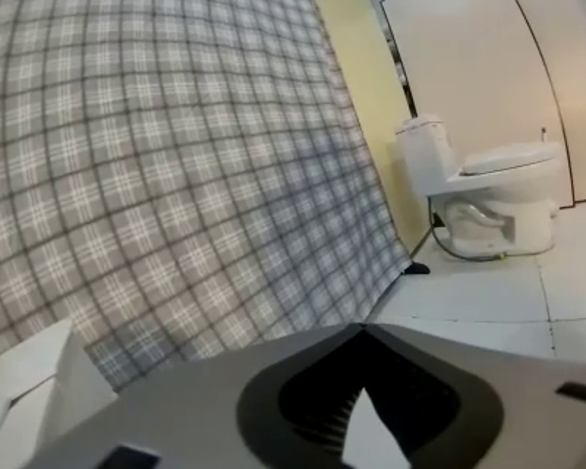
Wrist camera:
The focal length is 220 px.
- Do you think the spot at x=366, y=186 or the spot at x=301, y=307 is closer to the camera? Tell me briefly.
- The closer one is the spot at x=301, y=307.
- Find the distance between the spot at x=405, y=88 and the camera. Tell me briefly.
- The depth is 112.7 cm.
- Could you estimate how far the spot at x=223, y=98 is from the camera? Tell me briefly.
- I'd estimate 44.3 cm.
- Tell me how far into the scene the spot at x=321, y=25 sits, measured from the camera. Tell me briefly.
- The spot at x=321, y=25 sits about 67.7 cm away.
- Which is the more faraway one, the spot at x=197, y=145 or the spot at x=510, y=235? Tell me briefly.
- the spot at x=510, y=235
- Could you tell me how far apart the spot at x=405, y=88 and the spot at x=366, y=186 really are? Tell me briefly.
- I get 96.1 cm.
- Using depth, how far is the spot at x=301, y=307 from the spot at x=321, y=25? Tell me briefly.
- They're about 102.1 cm apart.
